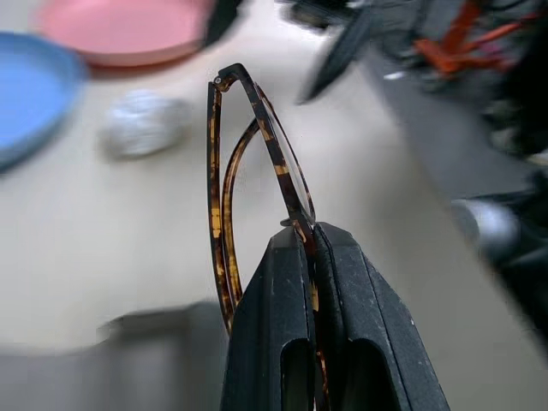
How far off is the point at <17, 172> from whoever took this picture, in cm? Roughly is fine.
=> Somewhere near 24 centimeters.
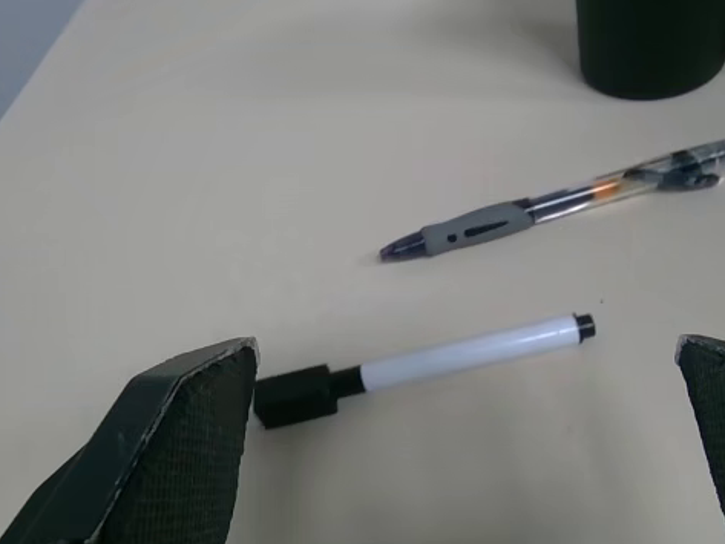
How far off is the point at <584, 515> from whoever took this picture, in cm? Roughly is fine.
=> Somewhere near 13 centimeters.
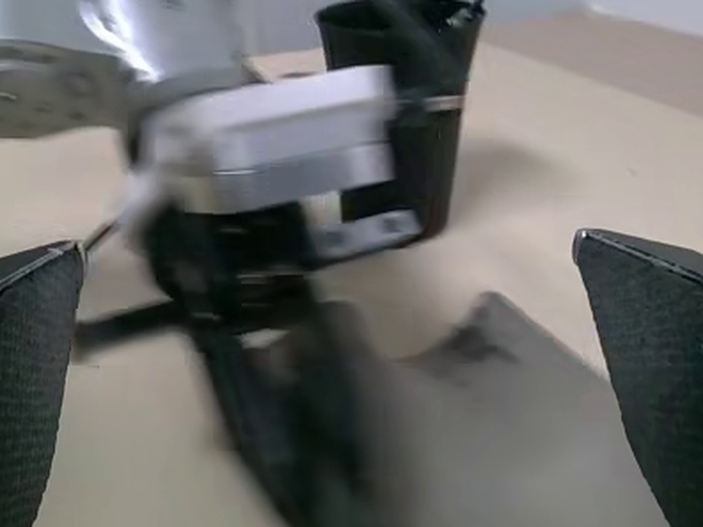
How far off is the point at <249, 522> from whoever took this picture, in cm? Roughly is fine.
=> Somewhere near 21 centimeters.
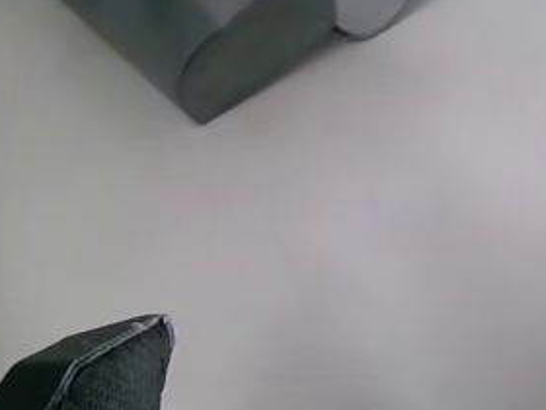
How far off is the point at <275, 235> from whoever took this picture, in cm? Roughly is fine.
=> Somewhere near 20 centimeters.
